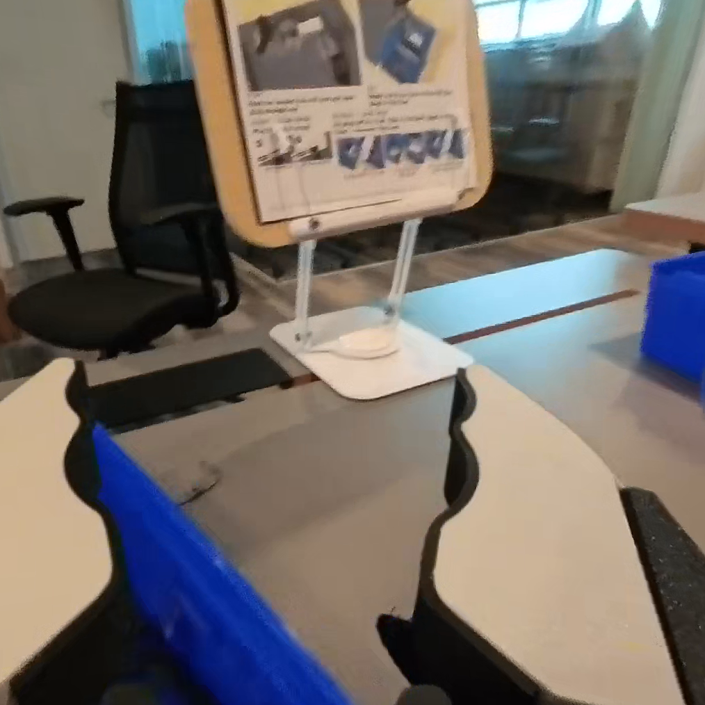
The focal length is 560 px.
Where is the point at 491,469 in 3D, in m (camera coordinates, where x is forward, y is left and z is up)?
(0.093, -0.021, -0.019)

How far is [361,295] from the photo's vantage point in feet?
9.582

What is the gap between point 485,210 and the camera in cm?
412.4

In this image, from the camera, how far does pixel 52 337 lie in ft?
4.511

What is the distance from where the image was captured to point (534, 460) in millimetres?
95

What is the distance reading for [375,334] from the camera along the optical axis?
0.695 meters

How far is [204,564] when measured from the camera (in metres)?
0.244

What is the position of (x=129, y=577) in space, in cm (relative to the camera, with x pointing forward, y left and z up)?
(33.3, 14.5, -14.6)

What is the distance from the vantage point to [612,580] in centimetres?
7.5

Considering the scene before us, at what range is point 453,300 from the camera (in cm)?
83.3

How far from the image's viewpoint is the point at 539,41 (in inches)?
173.80
